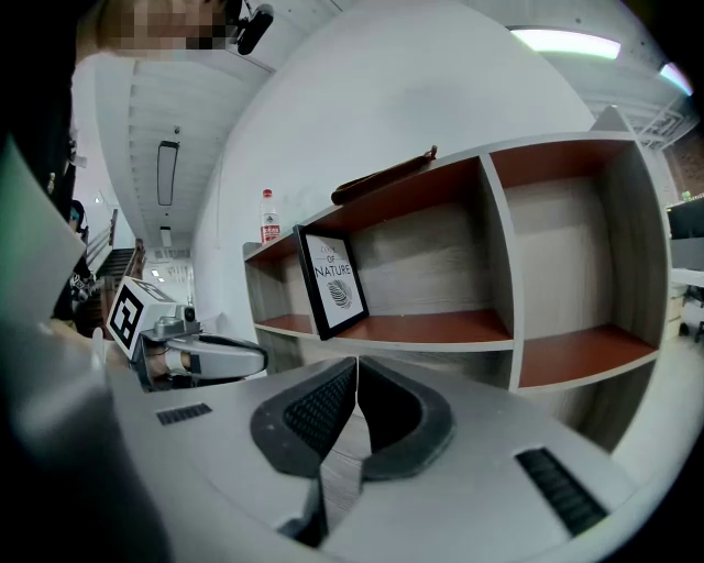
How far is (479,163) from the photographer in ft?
0.467

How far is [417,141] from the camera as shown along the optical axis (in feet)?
0.926

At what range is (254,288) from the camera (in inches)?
19.69

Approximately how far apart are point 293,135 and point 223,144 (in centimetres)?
172.6

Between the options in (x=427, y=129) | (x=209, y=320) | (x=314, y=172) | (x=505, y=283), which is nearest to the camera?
(x=505, y=283)

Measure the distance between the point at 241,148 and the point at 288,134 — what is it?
2.376ft

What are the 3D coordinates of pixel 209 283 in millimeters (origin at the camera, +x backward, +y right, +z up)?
(-1489, -1592, -62)

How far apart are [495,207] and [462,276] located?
154mm

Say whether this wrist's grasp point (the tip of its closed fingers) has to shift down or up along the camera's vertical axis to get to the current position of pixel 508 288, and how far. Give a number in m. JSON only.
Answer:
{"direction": "up", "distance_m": 0.041}

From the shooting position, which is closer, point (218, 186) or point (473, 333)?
point (473, 333)

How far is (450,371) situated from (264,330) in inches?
21.38

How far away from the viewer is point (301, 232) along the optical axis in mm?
285

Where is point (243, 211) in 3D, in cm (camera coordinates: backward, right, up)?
(-80.3, -62.6, 37.4)

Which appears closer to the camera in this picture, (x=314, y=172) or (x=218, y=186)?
(x=314, y=172)

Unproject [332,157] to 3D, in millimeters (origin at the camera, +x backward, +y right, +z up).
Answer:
(-415, -62, 344)

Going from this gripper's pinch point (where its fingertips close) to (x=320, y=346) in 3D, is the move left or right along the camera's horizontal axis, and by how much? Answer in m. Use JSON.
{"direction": "left", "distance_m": 0.100}

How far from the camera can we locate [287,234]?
0.327 m

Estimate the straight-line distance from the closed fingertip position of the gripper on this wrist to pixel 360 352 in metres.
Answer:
0.337

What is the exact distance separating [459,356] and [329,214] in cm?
35.8

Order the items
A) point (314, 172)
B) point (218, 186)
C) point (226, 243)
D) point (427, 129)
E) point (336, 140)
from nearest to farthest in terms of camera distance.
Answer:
point (427, 129)
point (336, 140)
point (314, 172)
point (226, 243)
point (218, 186)

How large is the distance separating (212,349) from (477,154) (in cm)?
34.7

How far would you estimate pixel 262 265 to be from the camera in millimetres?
533

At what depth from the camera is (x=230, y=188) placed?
967 mm

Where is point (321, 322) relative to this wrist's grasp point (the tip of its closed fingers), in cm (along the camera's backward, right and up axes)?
(-16.2, -4.7, -2.2)

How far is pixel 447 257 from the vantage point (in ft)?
0.924

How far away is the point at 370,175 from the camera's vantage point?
0.647 ft

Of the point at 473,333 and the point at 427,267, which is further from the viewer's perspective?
the point at 427,267
